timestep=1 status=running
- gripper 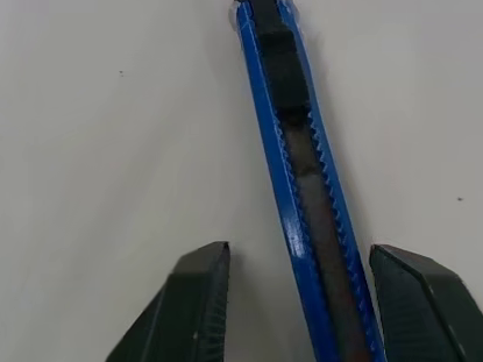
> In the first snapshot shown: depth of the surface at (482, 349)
60mm
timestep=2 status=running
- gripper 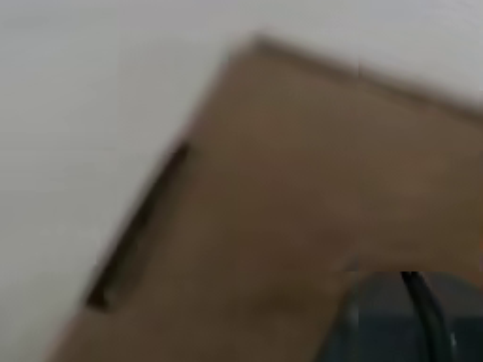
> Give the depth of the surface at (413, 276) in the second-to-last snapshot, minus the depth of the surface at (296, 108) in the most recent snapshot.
-50mm
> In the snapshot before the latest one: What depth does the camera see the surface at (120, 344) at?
69mm
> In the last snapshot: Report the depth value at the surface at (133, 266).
105mm
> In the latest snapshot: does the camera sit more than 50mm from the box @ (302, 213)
Yes
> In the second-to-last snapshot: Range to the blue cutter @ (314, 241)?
98mm
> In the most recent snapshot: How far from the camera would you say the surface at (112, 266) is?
106mm
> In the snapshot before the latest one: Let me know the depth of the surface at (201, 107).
114mm
